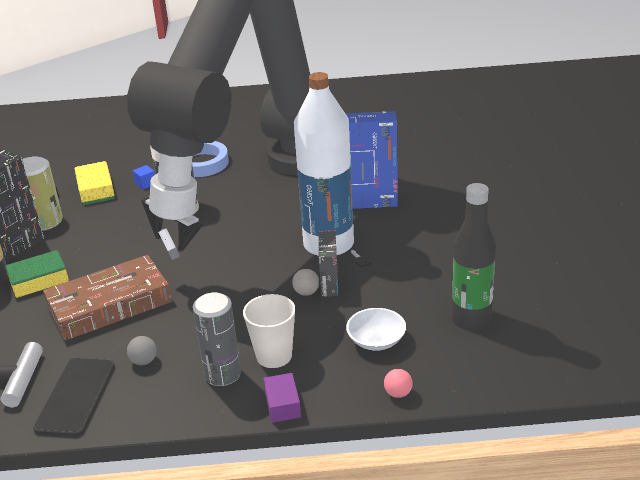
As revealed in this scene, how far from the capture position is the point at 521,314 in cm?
141.7

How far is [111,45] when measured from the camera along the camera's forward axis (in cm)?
419.9

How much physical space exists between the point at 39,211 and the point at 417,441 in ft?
3.294

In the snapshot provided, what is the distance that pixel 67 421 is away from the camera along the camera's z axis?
4.168 feet

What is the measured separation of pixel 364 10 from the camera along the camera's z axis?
14.374 feet

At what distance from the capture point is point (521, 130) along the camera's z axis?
1.899 metres

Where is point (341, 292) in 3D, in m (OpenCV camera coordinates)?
(0.034, 0.084, 1.487)

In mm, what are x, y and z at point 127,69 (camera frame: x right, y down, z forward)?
(-824, -730, 3966)

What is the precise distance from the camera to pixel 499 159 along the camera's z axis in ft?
5.929

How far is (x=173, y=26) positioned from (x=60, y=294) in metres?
3.097

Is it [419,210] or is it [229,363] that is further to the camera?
[419,210]

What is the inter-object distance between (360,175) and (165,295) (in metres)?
0.415

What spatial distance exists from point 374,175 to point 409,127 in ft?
1.065

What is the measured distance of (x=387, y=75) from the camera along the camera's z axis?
2155 mm

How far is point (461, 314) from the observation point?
1384 mm

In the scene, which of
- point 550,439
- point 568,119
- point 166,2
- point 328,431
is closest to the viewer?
point 550,439

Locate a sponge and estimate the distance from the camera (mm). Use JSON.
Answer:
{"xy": [37, 273], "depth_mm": 1522}

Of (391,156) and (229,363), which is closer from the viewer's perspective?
(229,363)
